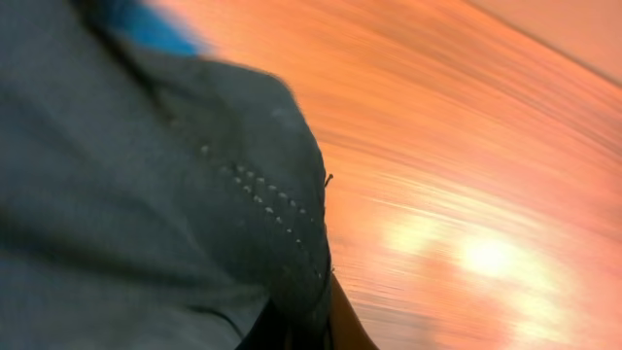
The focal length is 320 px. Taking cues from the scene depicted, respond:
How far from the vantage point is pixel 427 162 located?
36.1 centimetres

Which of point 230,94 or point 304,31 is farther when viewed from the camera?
point 304,31

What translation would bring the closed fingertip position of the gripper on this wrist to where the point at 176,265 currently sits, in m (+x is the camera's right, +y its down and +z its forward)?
(-0.117, 0.044, 0.177)

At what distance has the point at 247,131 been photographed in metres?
0.305

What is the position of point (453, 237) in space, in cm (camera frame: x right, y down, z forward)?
(16.3, 7.1, 36.1)

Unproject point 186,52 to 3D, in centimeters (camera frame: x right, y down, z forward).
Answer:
(-11.8, -11.6, 29.4)

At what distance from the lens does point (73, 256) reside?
0.248 metres

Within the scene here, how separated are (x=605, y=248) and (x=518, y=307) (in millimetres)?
178

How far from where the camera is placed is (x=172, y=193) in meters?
0.274

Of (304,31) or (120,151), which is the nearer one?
(120,151)

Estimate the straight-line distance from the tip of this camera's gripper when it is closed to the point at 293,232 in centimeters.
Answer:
21.4

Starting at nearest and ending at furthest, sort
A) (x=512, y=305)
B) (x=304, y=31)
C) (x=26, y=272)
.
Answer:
(x=26, y=272) → (x=304, y=31) → (x=512, y=305)

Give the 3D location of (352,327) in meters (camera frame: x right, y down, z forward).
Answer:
(0.008, 0.030, 0.062)

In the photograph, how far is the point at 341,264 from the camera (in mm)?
318

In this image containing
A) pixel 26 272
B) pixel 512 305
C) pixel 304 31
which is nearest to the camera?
pixel 26 272

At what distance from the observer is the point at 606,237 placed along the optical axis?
0.437 m

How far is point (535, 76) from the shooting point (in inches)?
16.83

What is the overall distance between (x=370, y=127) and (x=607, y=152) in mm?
386

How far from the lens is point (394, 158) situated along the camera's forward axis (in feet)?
1.144

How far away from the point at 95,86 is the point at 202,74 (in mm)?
87

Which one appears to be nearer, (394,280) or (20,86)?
(20,86)

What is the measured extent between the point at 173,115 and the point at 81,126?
7.1 centimetres

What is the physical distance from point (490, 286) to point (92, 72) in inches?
18.15

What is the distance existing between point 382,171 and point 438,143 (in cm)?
8.4

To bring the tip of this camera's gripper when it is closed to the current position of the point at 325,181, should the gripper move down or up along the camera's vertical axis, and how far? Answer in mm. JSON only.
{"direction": "up", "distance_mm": 28}

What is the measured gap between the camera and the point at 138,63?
0.910ft

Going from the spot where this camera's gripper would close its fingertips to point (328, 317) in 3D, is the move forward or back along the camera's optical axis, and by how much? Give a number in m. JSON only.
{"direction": "back", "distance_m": 0.029}
